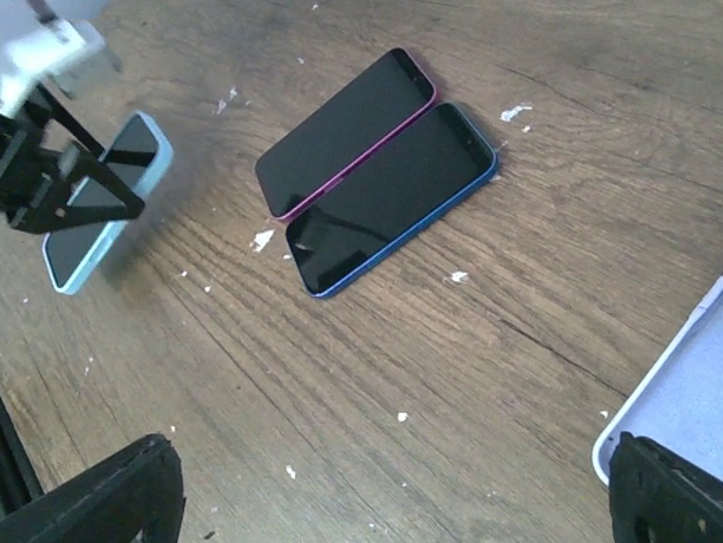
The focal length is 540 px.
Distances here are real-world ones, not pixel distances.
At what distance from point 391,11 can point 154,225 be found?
268mm

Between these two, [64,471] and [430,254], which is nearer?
[430,254]

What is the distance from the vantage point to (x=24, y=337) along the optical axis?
514 mm

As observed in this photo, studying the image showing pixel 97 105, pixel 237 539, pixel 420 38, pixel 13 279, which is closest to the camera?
pixel 237 539

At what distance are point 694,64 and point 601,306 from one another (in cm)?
14.9

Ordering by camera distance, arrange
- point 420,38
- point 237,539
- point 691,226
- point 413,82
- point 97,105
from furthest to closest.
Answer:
point 97,105, point 420,38, point 413,82, point 237,539, point 691,226

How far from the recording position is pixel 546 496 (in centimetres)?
24.7

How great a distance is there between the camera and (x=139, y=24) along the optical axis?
0.642 meters

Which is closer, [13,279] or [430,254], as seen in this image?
[430,254]

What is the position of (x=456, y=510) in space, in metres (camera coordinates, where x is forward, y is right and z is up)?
(0.266, 0.047, -0.119)

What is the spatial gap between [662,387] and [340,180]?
238 millimetres

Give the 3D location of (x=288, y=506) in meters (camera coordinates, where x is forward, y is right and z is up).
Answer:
(0.313, -0.042, -0.136)

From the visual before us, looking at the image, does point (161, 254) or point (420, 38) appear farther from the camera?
point (161, 254)

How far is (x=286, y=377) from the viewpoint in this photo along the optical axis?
0.348 meters

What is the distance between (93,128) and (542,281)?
0.525m

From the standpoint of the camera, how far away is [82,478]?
77mm

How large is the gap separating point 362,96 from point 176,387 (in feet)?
0.820

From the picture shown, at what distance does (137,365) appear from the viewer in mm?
423

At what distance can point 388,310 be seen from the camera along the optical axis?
12.93 inches

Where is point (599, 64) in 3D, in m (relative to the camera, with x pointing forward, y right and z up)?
(0.319, 0.144, 0.125)

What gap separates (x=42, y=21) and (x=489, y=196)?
30.9 cm

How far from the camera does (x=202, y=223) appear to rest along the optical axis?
44.7cm

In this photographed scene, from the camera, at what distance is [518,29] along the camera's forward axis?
360mm
